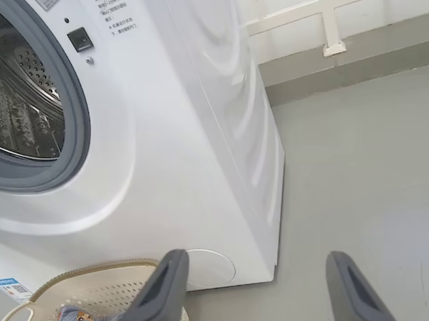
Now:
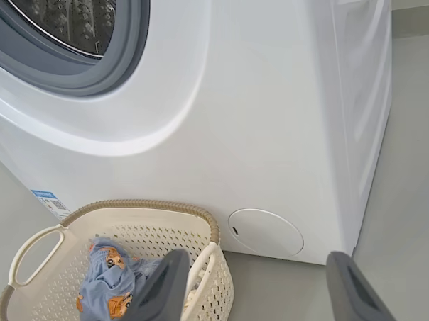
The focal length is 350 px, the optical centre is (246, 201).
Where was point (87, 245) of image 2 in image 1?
[54, 315]
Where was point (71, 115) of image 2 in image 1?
[31, 206]
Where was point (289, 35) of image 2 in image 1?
[187, 128]
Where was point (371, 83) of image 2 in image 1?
[259, 143]
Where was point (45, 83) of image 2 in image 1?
[8, 184]
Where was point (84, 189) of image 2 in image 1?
[45, 268]
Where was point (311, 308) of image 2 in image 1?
[252, 318]
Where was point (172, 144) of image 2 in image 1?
[120, 212]
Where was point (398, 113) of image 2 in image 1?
[292, 159]
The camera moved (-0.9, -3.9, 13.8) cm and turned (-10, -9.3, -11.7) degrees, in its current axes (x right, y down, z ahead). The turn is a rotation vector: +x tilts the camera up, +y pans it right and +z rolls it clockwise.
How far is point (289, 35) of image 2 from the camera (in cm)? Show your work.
Same point in image 1: (187, 128)
Lens distortion: small
Corrected for the turn = (187, 128) rotated by (10, 9.3, 11.7) degrees = (266, 57)
Disparity in x = 266 - 289 = -23 px
Pixels from centre = 266 - 246 = 20 px
Depth = (focal length * move right - pixels from centre * move ahead) / disparity = (350 * (-0.9) - 20 * 13.8) / (-23) = (-315 - 276) / (-23) = -591 / (-23) = 25.7 cm
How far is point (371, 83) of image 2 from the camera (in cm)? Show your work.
Same point in image 1: (259, 143)
Lens distortion: small
Corrected for the turn = (259, 143) rotated by (10, 9.3, 11.7) degrees = (337, 86)
Disparity in x = 337 - 371 = -34 px
Pixels from centre = 337 - 246 = 91 px
Depth = (focal length * move right - pixels from centre * move ahead) / disparity = (350 * (-0.9) - 91 * 13.8) / (-34) = (-315 - 1255.8) / (-34) = -1570.8 / (-34) = 46.2 cm
